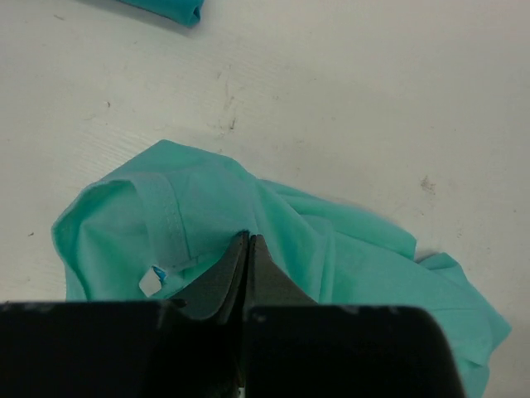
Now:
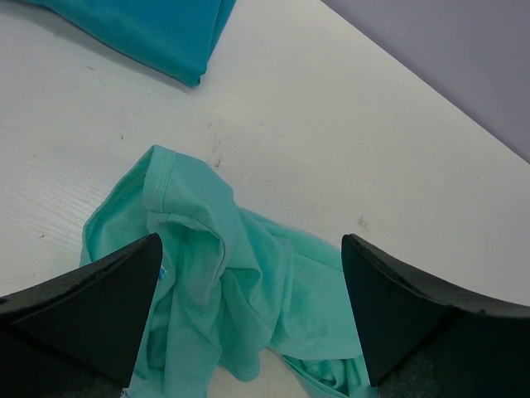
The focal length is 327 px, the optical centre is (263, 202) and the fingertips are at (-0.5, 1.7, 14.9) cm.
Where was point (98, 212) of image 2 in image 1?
[66, 215]
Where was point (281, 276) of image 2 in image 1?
[318, 269]
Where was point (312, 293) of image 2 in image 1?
[360, 284]
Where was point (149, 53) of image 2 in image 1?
out of view
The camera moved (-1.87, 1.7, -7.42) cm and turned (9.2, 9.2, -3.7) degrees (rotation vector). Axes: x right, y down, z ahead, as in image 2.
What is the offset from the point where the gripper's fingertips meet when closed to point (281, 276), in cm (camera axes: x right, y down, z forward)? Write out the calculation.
Same point in image 1: (318, 269)
Lens distortion: small
Without the rotation = (318, 269) rotated by (-9.2, -9.2, 3.7) degrees = (260, 327)
Disparity in y = 327 - 276 = 51 px
Pixels from centre = 327 - 202 = 125 px
Depth = (focal length × move down - pixels from centre × move ahead) / disparity = (327 × 1.7 - 125 × (-7.42)) / 51 = (555.9 - (-927.5)) / 51 = 1483.4 / 51 = 29.1 cm
Right of the camera = (x - centre x) × depth / focal length = (281 - 263) × 29.1 / 327 = 1.6 cm
Down from the camera = (y - centre y) × depth / focal length = (276 - 202) × 29.1 / 327 = 6.6 cm
Offset = (right, down, depth) - fingertips = (1.6, 6.6, 29.1) - (-0.5, 1.7, 14.9) = (2.1, 4.9, 14.2) cm
Between the fingers? no
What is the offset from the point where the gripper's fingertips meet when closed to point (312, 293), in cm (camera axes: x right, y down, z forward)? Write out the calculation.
Same point in image 1: (360, 284)
Lens distortion: small
Without the rotation = (360, 284) rotated by (-9.2, -9.2, 3.7) degrees = (301, 344)
Disparity in y = 344 - 293 = 51 px
Pixels from centre = 344 - 202 = 142 px
Depth = (focal length × move down - pixels from centre × move ahead) / disparity = (327 × 1.7 - 142 × (-7.42)) / 51 = (555.9 - (-1053.64)) / 51 = 1609.54 / 51 = 31.6 cm
Right of the camera = (x - centre x) × depth / focal length = (312 - 263) × 31.6 / 327 = 4.7 cm
Down from the camera = (y - centre y) × depth / focal length = (293 - 202) × 31.6 / 327 = 8.8 cm
Offset = (right, down, depth) - fingertips = (4.7, 8.8, 31.6) - (-0.5, 1.7, 14.9) = (5.2, 7.1, 16.7) cm
Between the fingers? no
